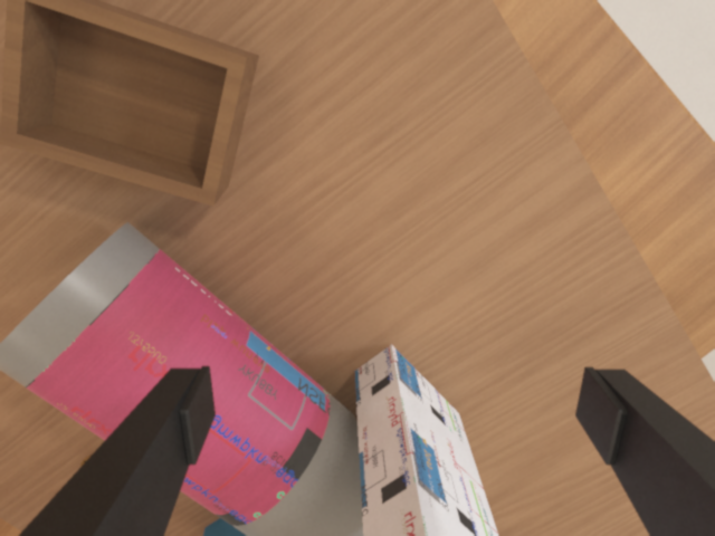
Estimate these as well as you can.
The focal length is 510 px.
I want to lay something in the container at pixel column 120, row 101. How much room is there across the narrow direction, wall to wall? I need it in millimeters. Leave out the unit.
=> 42
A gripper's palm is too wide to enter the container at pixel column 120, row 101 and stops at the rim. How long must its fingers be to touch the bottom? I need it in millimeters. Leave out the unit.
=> 23
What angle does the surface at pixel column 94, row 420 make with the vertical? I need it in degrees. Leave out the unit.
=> 70
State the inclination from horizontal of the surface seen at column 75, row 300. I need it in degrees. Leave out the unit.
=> 37
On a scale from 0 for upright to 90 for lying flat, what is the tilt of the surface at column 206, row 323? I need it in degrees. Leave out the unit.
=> 15
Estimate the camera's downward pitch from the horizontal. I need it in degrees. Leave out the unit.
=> 66
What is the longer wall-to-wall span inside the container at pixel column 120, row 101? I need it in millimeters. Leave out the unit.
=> 63
